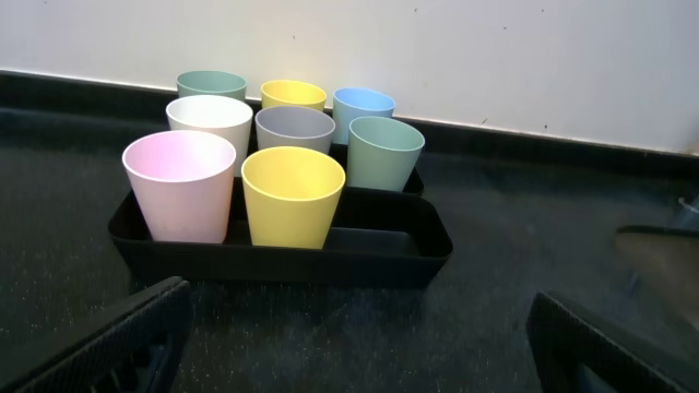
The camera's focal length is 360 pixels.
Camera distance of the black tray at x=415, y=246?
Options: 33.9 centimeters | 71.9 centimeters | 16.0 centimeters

33.9 centimeters

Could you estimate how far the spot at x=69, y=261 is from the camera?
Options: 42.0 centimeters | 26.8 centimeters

26.8 centimeters

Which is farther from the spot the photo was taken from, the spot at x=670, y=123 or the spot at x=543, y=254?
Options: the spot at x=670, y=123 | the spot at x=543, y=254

the spot at x=670, y=123

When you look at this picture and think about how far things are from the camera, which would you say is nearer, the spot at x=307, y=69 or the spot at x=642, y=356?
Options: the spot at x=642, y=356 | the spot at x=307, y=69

the spot at x=642, y=356

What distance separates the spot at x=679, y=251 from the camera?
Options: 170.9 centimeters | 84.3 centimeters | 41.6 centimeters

41.6 centimeters

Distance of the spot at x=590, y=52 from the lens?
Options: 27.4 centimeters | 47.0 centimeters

47.0 centimeters

